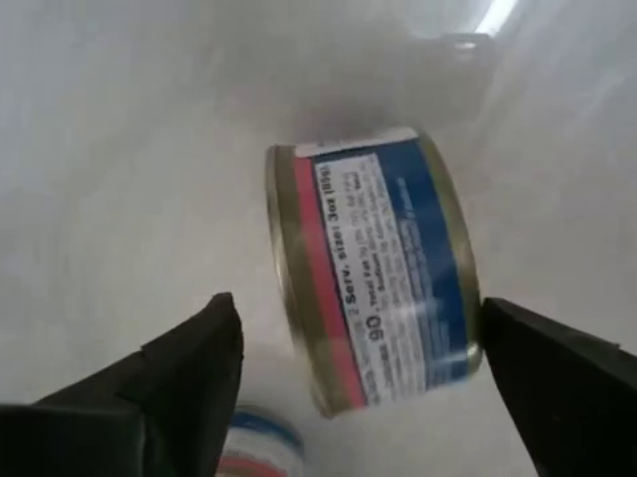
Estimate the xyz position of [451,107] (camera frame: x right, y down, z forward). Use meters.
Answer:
(0.047, -0.046, 0.151)

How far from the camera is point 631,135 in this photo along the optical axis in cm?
15.3

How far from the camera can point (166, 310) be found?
0.665 ft

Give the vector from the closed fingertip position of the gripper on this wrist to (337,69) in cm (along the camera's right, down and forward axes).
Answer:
(-0.6, -7.6, 3.7)

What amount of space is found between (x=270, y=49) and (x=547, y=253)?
0.451 ft

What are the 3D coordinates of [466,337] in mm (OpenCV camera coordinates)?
(34, 23, 99)

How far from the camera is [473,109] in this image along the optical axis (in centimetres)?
15.1

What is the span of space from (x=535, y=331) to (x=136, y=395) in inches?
2.83

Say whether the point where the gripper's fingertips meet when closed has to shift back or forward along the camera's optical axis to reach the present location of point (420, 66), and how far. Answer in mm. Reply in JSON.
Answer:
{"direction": "forward", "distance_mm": 36}

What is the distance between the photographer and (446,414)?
23.4 cm

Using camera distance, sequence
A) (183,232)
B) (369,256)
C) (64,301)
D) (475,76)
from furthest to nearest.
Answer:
1. (64,301)
2. (183,232)
3. (475,76)
4. (369,256)

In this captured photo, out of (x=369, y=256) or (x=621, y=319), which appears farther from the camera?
(x=621, y=319)

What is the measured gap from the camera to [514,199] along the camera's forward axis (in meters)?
0.168

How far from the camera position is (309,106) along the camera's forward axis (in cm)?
15.2

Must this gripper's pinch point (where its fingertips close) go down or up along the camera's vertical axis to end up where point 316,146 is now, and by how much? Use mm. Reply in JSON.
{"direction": "up", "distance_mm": 44}

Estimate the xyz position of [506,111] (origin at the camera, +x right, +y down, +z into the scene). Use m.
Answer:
(0.066, -0.045, 0.151)

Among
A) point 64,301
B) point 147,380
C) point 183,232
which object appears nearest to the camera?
point 147,380

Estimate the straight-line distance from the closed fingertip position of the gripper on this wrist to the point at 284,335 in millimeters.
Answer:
108

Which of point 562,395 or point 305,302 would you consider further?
point 305,302

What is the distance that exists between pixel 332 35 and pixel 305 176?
63 millimetres

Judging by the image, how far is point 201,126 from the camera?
158 mm

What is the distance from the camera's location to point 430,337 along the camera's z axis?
9.7 centimetres

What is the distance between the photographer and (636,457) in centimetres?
6.0

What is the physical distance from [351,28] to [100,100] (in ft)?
0.300

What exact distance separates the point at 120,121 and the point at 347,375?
0.123m

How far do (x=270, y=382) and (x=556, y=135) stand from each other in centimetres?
17.4

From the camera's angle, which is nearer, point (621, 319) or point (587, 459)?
point (587, 459)
